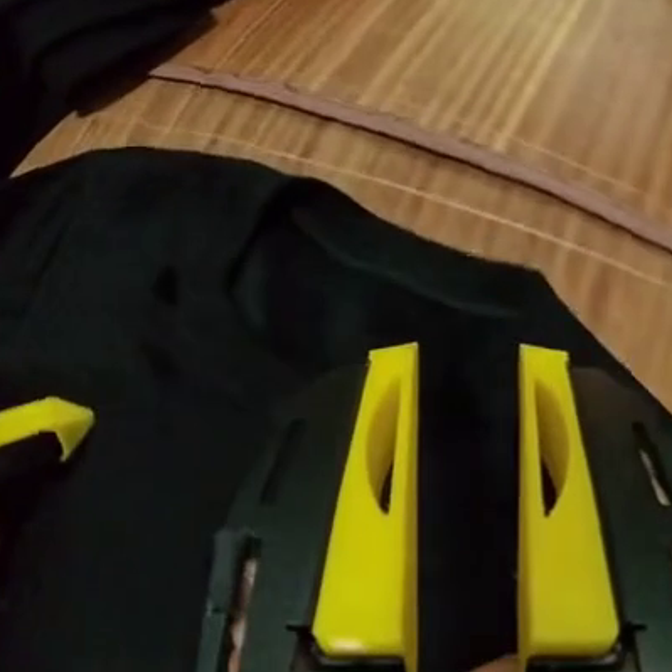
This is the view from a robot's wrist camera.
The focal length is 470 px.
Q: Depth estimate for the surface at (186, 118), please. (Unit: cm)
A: About 39.5 cm from the camera.
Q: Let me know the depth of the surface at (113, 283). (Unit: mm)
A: That's 350 mm.
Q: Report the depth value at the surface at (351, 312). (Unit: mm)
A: 292 mm, roughly.
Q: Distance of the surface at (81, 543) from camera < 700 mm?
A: Yes.
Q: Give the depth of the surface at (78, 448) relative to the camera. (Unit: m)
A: Approximately 0.330 m.
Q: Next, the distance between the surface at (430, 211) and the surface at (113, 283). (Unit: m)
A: My estimate is 0.240 m.
